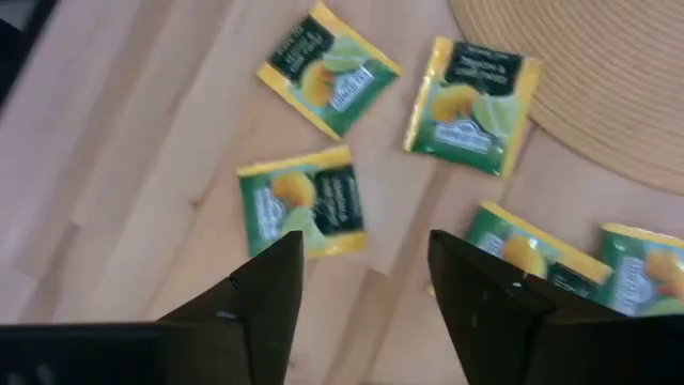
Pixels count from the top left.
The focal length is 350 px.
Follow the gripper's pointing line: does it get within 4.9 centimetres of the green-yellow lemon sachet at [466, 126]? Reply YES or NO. NO
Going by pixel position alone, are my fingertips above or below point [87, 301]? above
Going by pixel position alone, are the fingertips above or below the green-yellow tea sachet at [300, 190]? below
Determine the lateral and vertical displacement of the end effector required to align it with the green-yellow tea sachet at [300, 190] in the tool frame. 3.6 centimetres to the left / 2.3 centimetres down
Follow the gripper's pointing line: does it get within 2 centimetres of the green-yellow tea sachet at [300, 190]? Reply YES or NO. NO
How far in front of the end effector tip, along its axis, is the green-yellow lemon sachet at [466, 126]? approx. 11.9 centimetres
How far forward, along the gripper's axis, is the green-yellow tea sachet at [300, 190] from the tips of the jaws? approx. 11.5 centimetres
